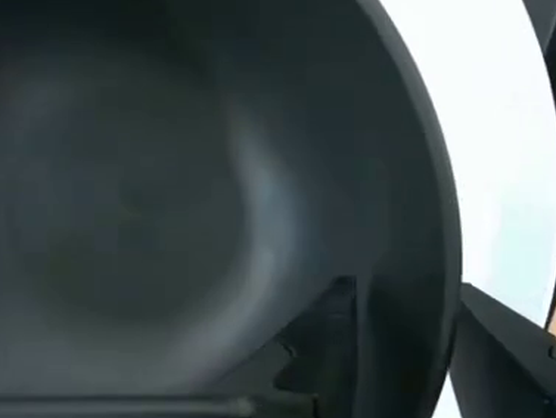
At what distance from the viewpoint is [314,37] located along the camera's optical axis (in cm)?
10.5

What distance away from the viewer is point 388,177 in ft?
0.336

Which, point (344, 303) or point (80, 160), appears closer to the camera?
point (344, 303)

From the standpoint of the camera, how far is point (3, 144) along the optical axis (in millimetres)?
143

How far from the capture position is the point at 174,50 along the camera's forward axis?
132 mm

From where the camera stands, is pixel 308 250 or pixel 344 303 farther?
pixel 308 250

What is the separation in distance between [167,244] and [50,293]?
0.036m

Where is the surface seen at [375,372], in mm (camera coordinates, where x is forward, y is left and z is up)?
(102, -21, -36)

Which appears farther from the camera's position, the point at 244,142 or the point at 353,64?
the point at 244,142

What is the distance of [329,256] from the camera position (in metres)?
0.127

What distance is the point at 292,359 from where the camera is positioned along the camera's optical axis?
67 mm

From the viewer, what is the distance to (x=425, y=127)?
87 millimetres

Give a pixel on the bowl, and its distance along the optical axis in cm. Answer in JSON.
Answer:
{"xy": [105, 195], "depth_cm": 14.6}

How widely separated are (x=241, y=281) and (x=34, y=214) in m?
0.060

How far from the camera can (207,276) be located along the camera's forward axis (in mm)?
149

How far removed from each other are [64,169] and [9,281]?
0.119 feet

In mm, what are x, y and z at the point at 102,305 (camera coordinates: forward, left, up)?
(152, 51, -29)

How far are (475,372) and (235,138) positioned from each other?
0.294 feet
